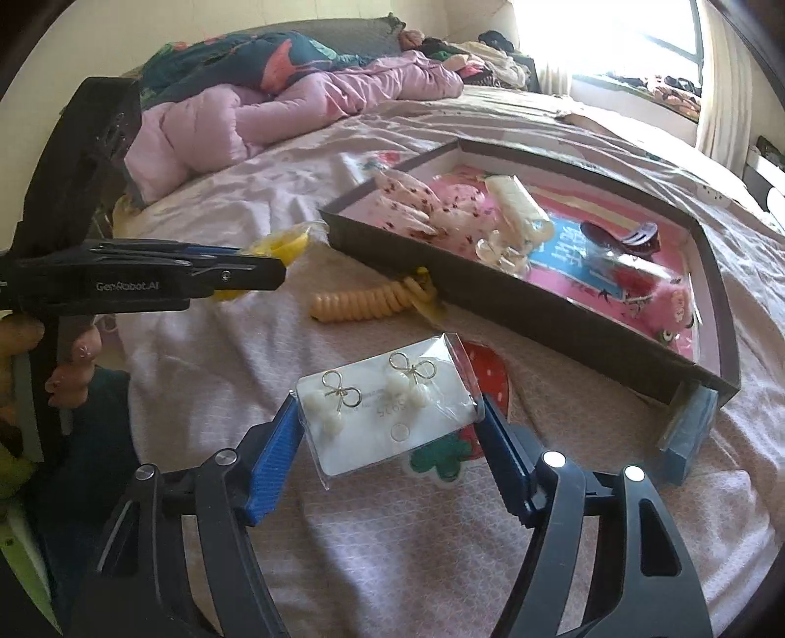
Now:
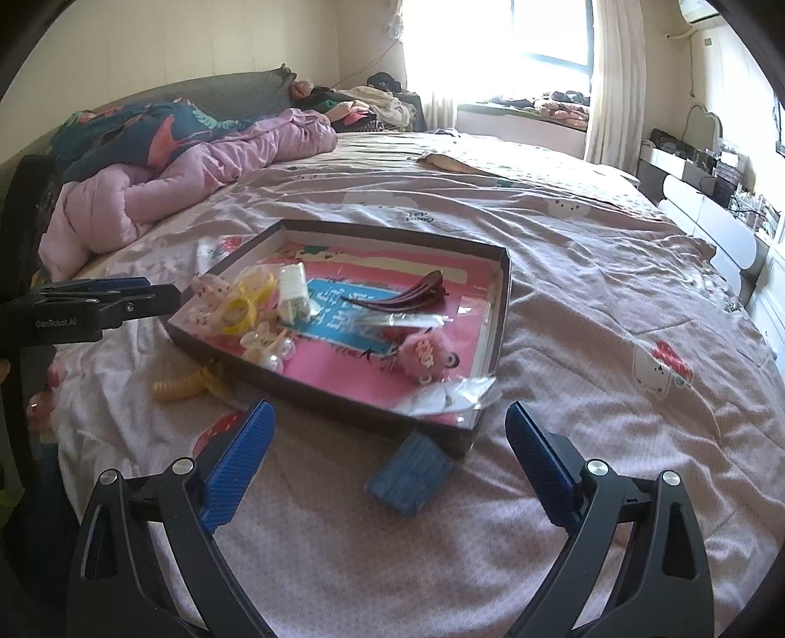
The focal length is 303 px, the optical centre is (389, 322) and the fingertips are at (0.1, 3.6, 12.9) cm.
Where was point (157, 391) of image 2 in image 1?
[322, 306]
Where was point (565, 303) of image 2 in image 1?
[745, 287]
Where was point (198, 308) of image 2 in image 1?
[391, 203]
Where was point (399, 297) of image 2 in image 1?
[624, 241]
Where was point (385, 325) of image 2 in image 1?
[624, 266]
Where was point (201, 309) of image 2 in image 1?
[396, 208]
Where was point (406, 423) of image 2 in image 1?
[691, 376]
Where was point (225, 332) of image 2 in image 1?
[440, 237]
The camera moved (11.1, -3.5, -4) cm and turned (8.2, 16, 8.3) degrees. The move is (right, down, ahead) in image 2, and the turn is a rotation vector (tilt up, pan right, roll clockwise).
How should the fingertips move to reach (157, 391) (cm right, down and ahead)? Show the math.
Same point in image 1: (322, 306)
Lens distortion: too large to triangulate
Depth ≈ 19.5 cm
Right of the camera ≈ -19.6 cm
Down from the camera ≈ 5.9 cm
From the fingertips = (right, down, depth) - fingertips = (-19.6, 5.9, 19.5) - (0.1, 3.6, 12.9) = (-19.7, 2.3, 6.6) cm
If I closed now, would that point be between the fingertips? no
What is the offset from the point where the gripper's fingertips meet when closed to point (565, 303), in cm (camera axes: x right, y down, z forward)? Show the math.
Same point in image 1: (745, 287)
Lens distortion: too large to triangulate
Depth ≈ 24.9 cm
Right of the camera ≈ 16.6 cm
Down from the camera ≈ -1.8 cm
From the fingertips = (right, down, depth) - fingertips = (16.6, -1.8, 24.9) - (0.1, 3.6, 12.9) = (16.5, -5.4, 12.0) cm
If I closed now, would that point be between the fingertips? no
